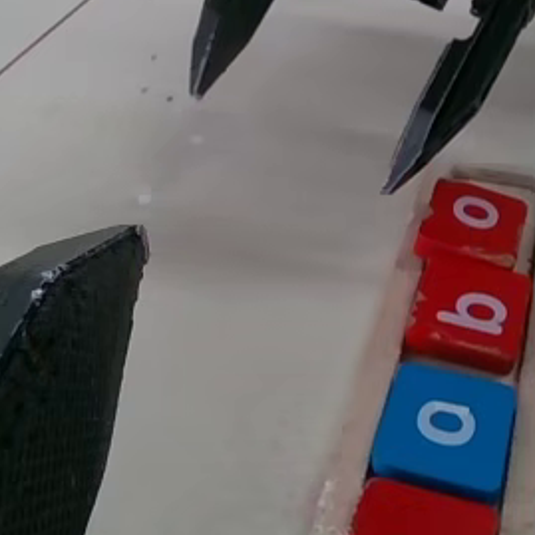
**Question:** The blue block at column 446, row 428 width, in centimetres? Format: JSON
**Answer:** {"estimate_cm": 3.1}

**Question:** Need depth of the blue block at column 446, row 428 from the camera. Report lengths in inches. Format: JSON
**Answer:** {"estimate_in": 7.4}

